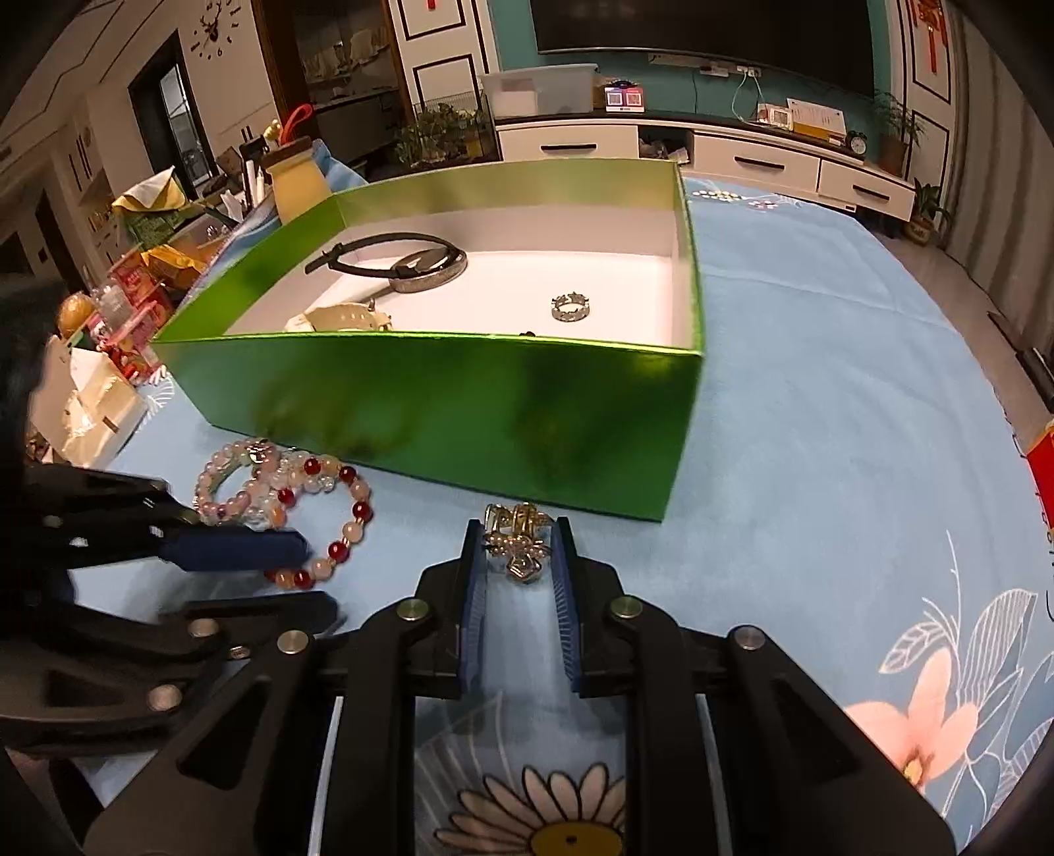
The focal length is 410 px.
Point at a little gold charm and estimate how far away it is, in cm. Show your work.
Pixel: (521, 550)
Endpoints: (512, 580), (520, 503)
Size in the image = √((520 − 512)² + (580 − 503)²) = 77 px
Real size ≈ 2.5 cm
Depth = focal length × real size / size in the image = 410 × 2.5 / 77 = 13.3 cm
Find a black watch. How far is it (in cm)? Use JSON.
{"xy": [409, 264], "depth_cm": 28.4}
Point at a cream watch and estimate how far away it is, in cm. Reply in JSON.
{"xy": [343, 320], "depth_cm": 22.8}
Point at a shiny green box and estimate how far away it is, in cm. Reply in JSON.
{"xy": [462, 409], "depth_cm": 11.4}
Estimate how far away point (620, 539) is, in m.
0.132
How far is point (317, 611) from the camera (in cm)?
11.1
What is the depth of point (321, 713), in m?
0.056
